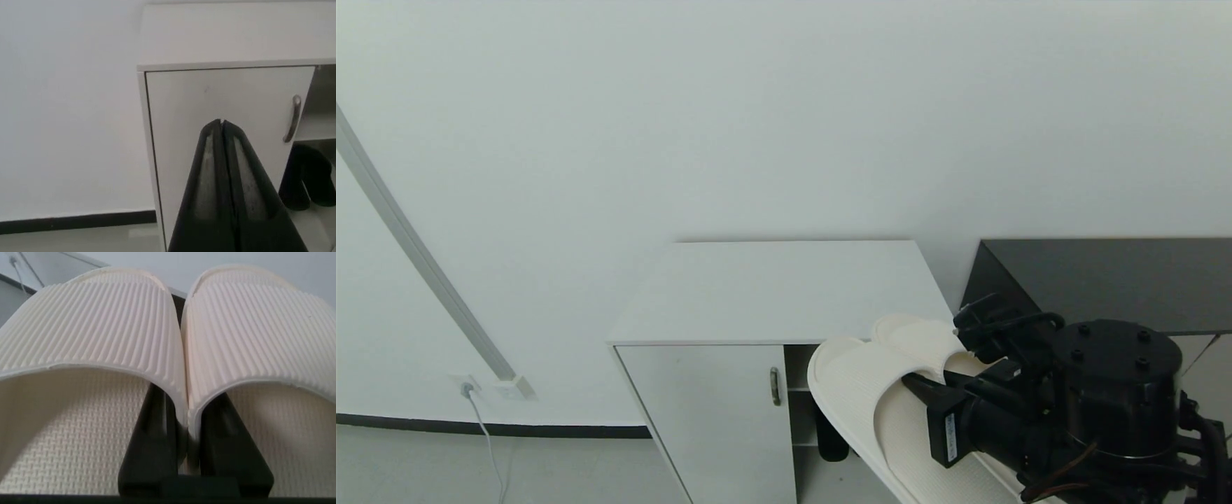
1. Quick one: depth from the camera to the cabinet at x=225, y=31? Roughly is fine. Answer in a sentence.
Its depth is about 0.50 m.
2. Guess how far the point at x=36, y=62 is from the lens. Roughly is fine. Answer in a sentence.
It's 0.74 m away.
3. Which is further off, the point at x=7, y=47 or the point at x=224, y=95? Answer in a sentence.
The more distant is the point at x=7, y=47.
